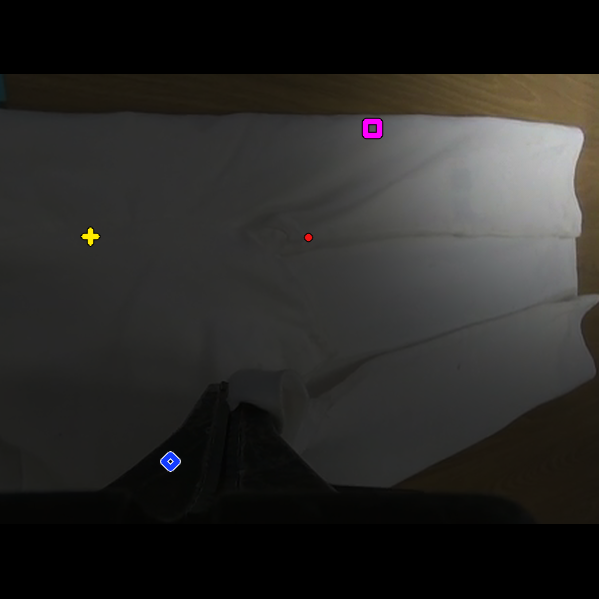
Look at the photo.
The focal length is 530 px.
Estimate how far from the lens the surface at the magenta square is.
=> Around 0.38 m.
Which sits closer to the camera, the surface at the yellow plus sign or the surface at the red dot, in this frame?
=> The surface at the yellow plus sign.
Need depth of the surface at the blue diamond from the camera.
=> Around 0.09 m.
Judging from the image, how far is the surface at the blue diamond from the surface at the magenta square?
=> Around 0.34 m.
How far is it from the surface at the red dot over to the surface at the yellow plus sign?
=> Around 0.14 m.
